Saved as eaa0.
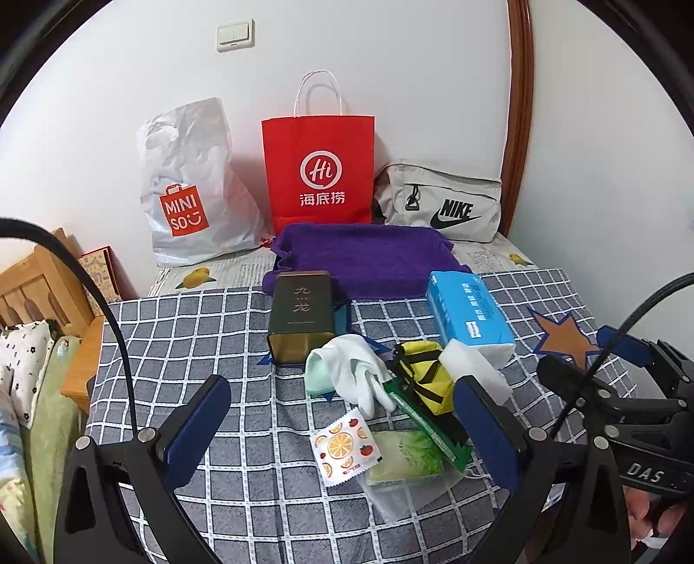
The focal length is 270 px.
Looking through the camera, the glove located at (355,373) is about 10.8 inches away.
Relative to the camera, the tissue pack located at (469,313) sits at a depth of 12.7 inches.
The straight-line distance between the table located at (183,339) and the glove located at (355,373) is 10.5 inches.
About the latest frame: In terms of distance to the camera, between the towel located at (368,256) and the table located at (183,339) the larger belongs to the towel.
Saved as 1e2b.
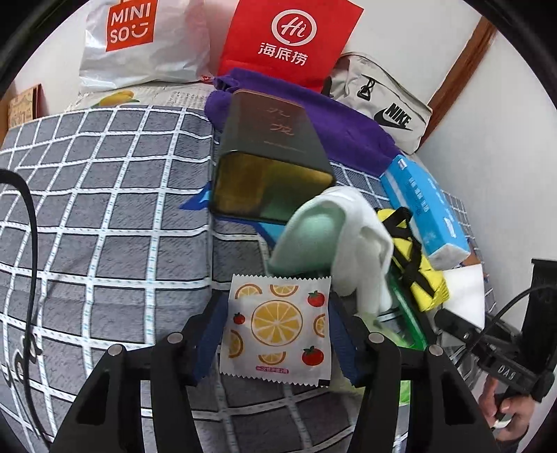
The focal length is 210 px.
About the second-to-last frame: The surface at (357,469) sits 8.2 inches from the camera.
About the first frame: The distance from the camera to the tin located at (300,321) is 12.0 inches.
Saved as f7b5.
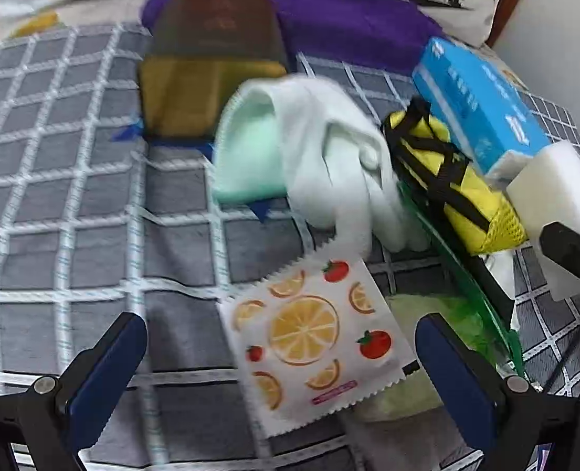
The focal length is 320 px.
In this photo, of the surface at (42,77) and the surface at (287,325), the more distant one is the surface at (42,77).
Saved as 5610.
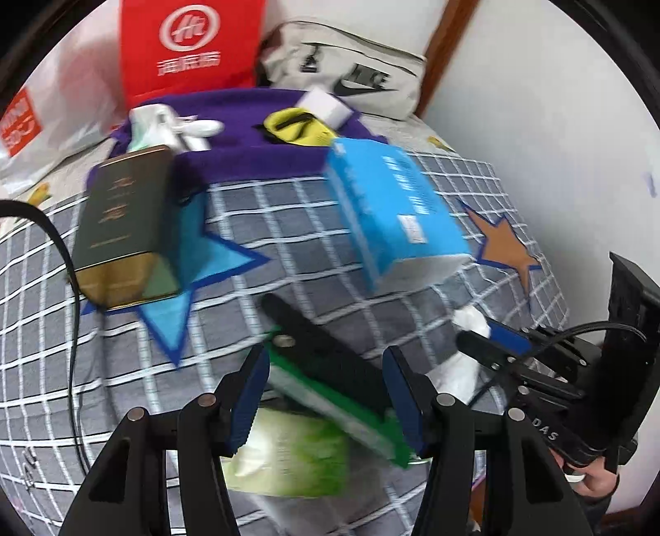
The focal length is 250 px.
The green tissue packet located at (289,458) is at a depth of 4.5 inches.
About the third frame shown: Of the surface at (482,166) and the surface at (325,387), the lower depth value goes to the surface at (325,387).
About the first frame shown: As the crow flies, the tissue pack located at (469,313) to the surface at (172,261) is 22.4 inches.
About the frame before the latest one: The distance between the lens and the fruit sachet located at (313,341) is 4.6 inches.
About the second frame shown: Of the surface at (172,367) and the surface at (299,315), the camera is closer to the surface at (172,367).
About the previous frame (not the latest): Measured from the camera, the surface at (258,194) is 6.3 inches away.
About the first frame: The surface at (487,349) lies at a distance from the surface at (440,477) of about 6.3 inches.
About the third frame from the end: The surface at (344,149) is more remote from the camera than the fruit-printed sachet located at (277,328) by 5.4 inches.
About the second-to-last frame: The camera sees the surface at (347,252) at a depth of 5.1 inches.
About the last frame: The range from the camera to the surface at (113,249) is 4.3 inches.
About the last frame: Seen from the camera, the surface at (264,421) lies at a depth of 4.9 inches.
